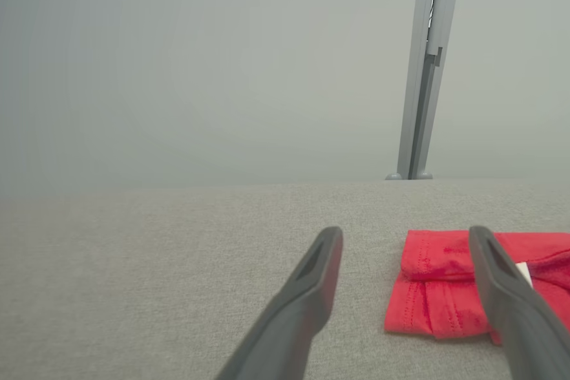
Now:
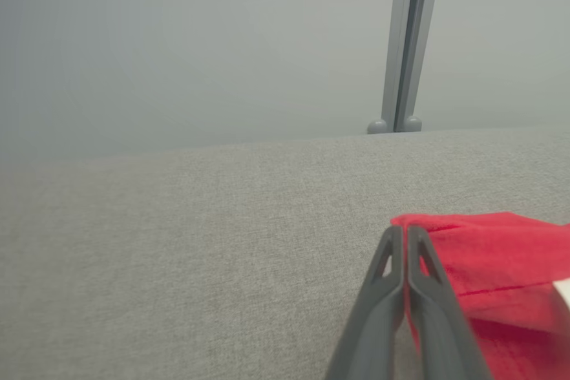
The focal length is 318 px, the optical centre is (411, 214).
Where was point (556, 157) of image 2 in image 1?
[528, 199]
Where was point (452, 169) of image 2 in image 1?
[436, 205]
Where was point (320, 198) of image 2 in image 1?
[330, 218]
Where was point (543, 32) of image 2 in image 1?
[538, 102]
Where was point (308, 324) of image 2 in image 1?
hidden
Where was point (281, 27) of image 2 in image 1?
[319, 100]
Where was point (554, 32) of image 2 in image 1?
[549, 102]
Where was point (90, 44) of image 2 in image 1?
[176, 109]
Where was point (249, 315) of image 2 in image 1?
[270, 282]
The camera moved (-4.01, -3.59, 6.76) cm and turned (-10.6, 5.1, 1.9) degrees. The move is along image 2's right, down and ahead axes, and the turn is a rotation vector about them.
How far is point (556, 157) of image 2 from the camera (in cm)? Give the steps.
Same point in image 1: (528, 199)
Lens distortion: small
Without the rotation = (528, 199) rotated by (10.6, -5.1, -1.9) degrees = (498, 137)
Parallax in x = 498 - 556 = -58 px
Pixels from centre = 498 - 411 = 87 px
Depth = (focal length · move right - pixels from centre · move ahead) / parallax = (318 · (-4.01) - 87 · 6.76) / (-58) = (-1275.18 - 588.12) / (-58) = -1863.3 / (-58) = 32.1 cm
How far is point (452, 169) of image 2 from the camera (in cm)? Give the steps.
Same point in image 1: (436, 205)
Lens distortion: small
Without the rotation = (436, 205) rotated by (10.6, -5.1, -1.9) degrees = (407, 145)
Parallax in x = 407 - 452 = -45 px
Pixels from centre = 407 - 411 = -4 px
Depth = (focal length · move right - pixels from centre · move ahead) / parallax = (318 · (-4.01) - (-4) · 6.76) / (-45) = (-1275.18 - (-27.04)) / (-45) = -1248.14 / (-45) = 27.7 cm
